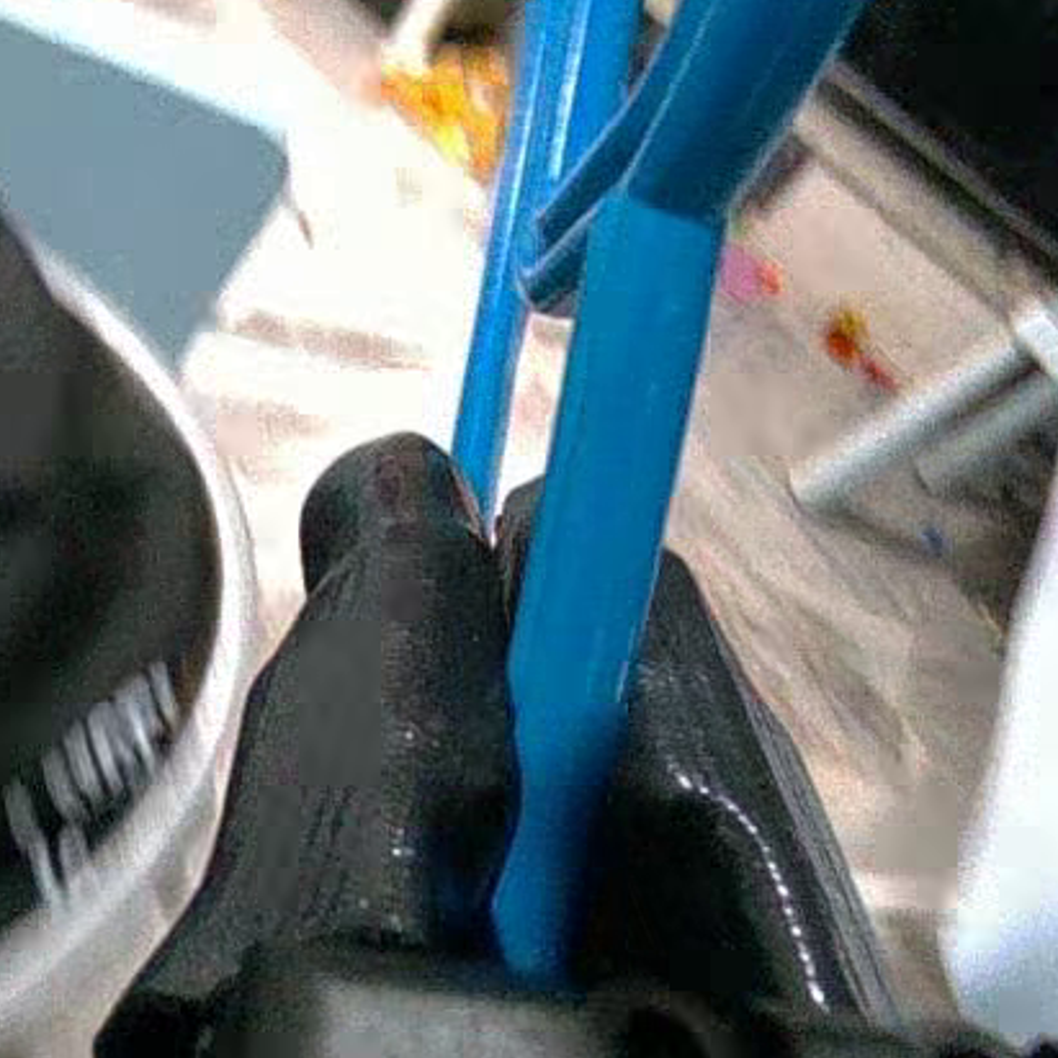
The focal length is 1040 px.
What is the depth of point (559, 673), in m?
0.062
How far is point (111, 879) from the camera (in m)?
0.258
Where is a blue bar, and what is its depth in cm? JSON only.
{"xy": [642, 317], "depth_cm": 6.2}
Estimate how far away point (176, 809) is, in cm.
27.4
